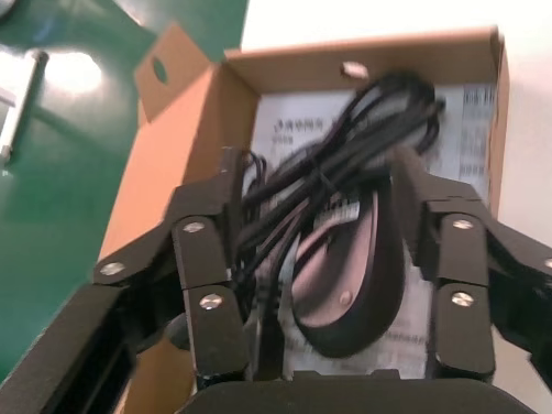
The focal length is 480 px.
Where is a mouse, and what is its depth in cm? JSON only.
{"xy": [349, 271], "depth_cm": 24.1}
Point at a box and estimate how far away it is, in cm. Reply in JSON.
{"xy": [199, 95], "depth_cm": 33.5}
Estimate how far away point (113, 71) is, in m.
1.759
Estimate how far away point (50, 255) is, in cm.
154.8
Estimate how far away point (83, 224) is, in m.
1.537
